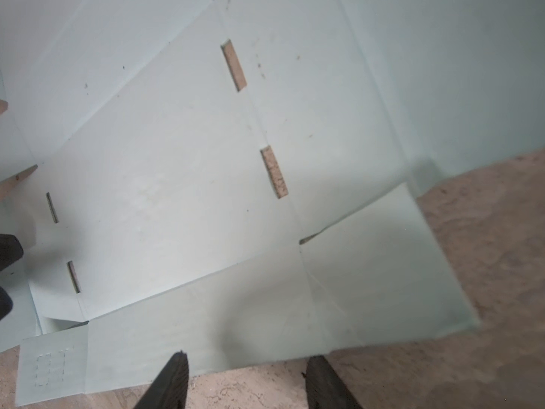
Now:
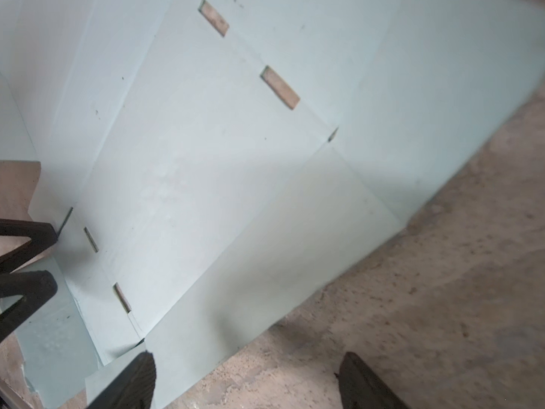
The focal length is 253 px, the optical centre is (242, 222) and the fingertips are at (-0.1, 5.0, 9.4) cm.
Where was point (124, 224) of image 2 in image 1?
[91, 211]
